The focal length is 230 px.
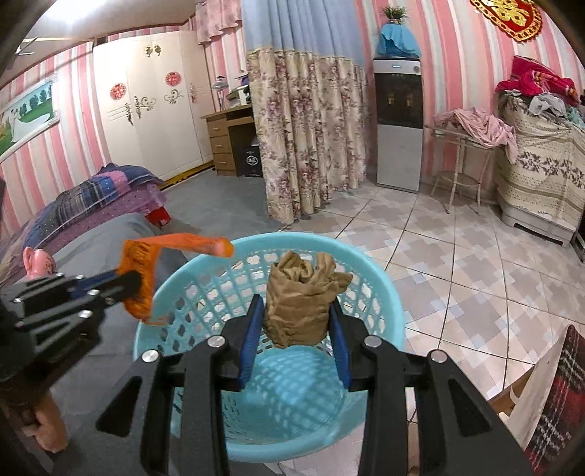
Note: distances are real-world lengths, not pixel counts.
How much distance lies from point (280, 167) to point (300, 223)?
367mm

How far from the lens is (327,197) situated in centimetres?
137.2

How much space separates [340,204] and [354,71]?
937 mm

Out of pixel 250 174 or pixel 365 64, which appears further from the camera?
pixel 250 174

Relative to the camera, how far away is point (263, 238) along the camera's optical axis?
0.939 ft

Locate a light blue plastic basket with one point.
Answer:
[176, 278]

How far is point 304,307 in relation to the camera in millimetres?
101

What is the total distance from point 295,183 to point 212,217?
71.9cm

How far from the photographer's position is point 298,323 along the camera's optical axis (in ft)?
0.327

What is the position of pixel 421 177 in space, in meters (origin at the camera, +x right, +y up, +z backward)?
(1.068, 0.525, -1.600)

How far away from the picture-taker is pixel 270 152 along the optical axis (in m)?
1.000

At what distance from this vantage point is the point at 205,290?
27.0cm

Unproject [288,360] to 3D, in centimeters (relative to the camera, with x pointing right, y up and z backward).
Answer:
(-0.8, -21.8, -36.9)

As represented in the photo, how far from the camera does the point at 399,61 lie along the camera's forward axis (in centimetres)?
105.0

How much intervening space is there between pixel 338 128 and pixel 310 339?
137.6 cm

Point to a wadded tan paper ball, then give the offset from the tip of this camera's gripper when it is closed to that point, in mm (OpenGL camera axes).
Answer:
(298, 304), offset (1, 7, 28)

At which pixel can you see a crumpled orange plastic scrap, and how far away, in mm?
(141, 271), 143 mm

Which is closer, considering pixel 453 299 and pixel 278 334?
pixel 278 334

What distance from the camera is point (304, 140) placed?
1080 millimetres

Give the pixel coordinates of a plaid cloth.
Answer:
[556,399]

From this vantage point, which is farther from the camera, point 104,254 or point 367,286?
point 104,254
